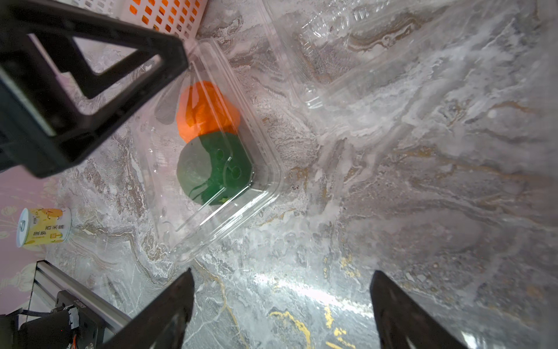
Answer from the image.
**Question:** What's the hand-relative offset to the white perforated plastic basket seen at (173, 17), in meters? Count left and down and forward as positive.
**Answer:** (+0.139, -0.141, +0.246)

